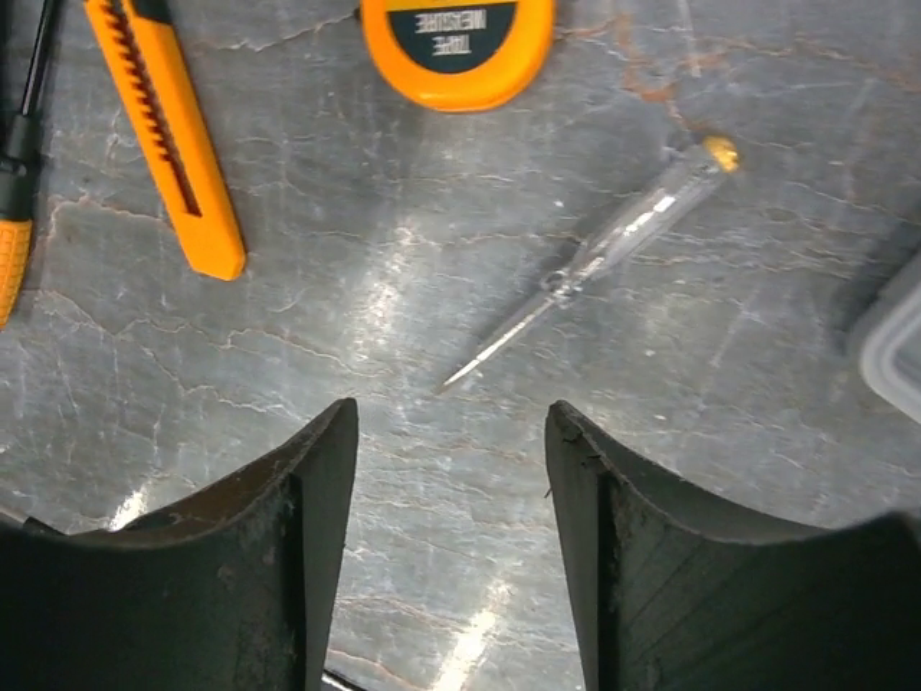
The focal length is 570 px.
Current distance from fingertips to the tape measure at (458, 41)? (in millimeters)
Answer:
about 112 millimeters
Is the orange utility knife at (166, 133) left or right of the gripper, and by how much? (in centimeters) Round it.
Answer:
left 11 centimeters
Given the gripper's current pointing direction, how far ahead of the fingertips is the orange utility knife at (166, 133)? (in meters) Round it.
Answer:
about 0.12 meters
